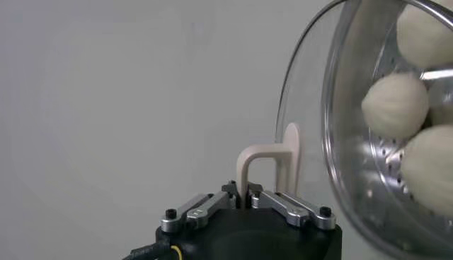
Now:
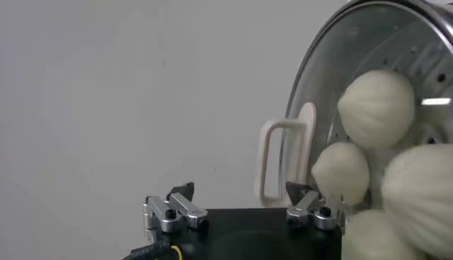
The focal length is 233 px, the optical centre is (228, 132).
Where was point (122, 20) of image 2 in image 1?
out of view
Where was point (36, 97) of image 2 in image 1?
[74, 64]
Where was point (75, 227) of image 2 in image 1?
[115, 189]
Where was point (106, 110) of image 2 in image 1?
[140, 74]
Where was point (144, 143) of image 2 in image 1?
[178, 105]
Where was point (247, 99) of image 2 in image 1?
[279, 57]
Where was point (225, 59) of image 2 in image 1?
[256, 17]
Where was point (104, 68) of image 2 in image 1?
[137, 32]
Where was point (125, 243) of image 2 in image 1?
[162, 203]
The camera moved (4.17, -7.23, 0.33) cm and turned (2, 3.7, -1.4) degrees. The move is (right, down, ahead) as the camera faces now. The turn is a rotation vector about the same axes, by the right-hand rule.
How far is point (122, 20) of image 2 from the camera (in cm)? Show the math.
Same point in image 1: out of view, so can't triangulate
Estimated depth ≈ 51.0 cm
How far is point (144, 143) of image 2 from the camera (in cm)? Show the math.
Same point in image 1: (178, 105)
Lens distortion: small
With the camera's turn undone = (178, 105) rotated by (-2, -3.7, 1.4) degrees = (163, 111)
Disparity in y = 111 − 143 = -32 px
Pixels from centre = 111 − 132 = -21 px
Depth = (focal length × move down − pixels from centre × move ahead) / disparity = (233 × (-7.23) − (-21) × 0.33) / (-32) = (-1684.59 − (-6.93)) / (-32) = -1677.66 / (-32) = 52.4 cm
